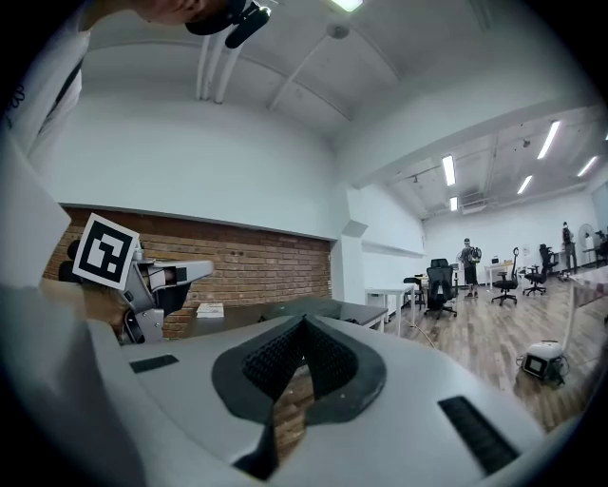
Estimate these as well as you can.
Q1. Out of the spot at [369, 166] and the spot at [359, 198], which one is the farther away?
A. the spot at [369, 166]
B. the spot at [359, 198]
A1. B

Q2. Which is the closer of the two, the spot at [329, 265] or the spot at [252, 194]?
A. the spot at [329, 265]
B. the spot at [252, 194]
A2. B

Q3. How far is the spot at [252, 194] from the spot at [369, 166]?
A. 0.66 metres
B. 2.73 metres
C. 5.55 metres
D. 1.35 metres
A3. D

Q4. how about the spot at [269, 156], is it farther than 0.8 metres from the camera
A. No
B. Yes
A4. B

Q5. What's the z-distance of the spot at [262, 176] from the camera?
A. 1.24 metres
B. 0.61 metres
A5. A

